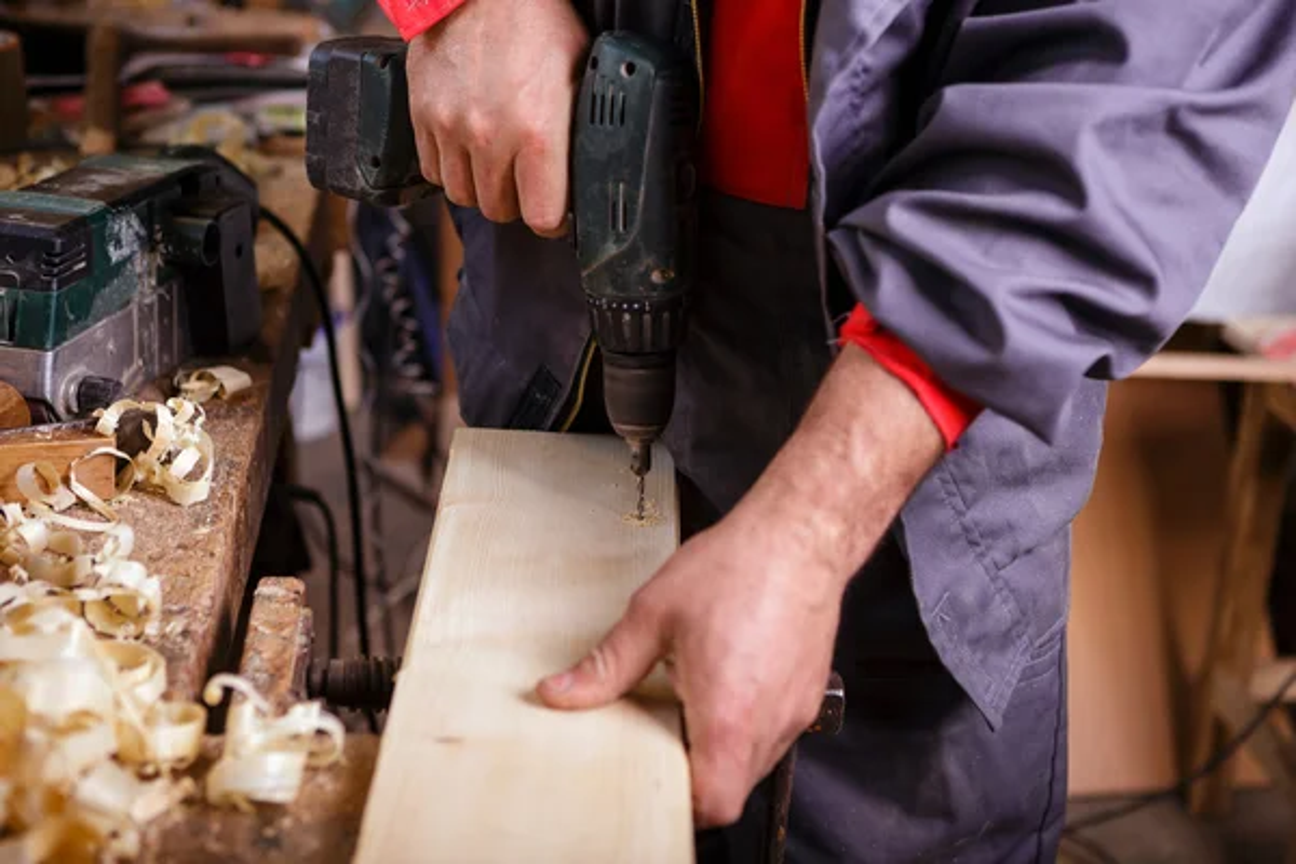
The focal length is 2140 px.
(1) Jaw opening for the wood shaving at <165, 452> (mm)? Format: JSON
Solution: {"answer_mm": 52}
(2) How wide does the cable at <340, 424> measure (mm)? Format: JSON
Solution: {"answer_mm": 7}
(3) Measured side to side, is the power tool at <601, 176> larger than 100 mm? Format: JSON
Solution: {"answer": true}
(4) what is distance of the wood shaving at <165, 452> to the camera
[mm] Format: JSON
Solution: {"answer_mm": 1093}
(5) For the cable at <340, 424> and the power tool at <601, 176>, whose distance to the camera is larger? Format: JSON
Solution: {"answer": "cable"}
